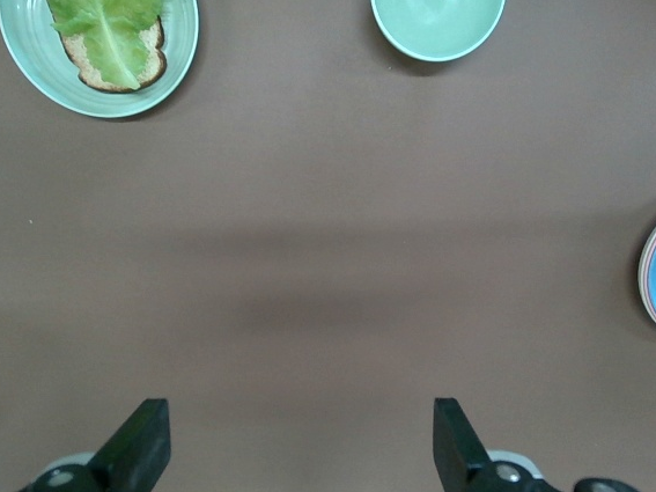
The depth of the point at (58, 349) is 0.553 m.
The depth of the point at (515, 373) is 0.582 m.
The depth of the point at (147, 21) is 0.454 m.
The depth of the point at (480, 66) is 0.495 m.
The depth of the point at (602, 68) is 0.499 m.
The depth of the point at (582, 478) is 0.623 m.
